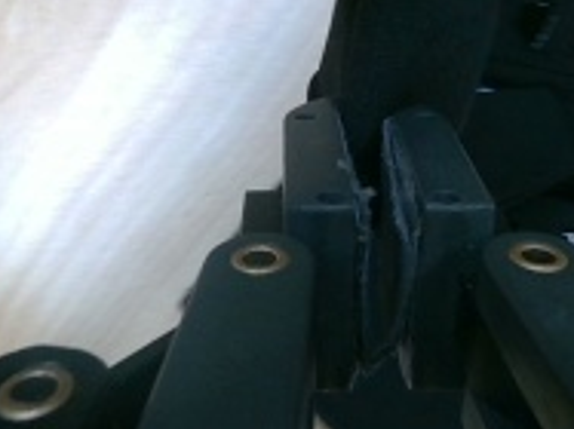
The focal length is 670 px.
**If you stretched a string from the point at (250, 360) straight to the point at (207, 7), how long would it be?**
19.4 cm

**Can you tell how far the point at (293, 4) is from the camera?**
23.4 cm

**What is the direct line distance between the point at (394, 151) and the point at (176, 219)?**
12.7 cm

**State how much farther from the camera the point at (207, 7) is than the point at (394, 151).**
13.3 cm

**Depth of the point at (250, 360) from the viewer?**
6.4 cm

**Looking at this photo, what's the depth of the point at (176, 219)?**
21.7 cm

